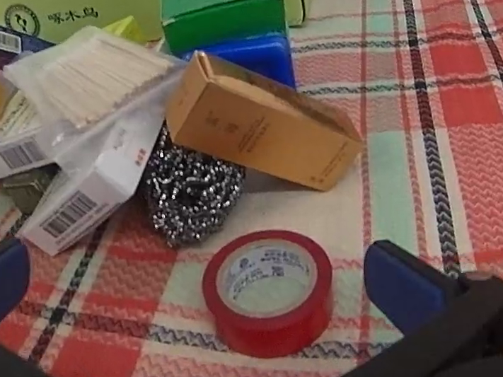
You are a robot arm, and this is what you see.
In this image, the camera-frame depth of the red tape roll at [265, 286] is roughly 19.7 centimetres.
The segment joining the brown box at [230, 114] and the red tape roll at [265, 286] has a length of 6.9 centimetres.
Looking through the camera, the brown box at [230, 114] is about 20.3 centimetres away.
